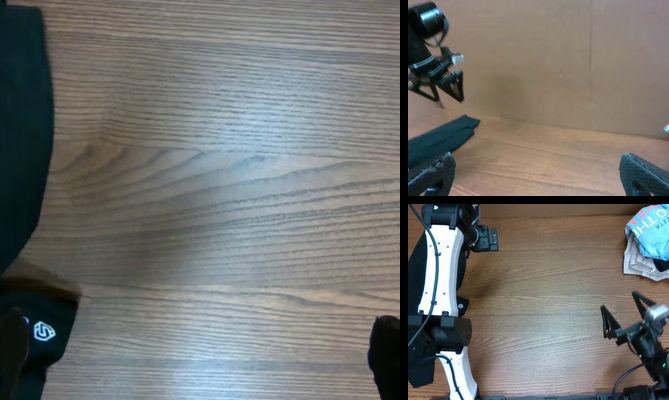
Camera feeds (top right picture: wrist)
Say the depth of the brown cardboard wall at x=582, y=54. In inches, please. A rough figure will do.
Close to 22in.

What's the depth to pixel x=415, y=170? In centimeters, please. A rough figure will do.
Looks like 7cm.

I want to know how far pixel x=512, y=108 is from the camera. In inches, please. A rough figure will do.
31in, roughly.

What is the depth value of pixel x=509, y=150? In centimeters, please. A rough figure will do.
Looks like 61cm.

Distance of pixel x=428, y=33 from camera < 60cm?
Yes

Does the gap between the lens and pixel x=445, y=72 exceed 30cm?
Yes

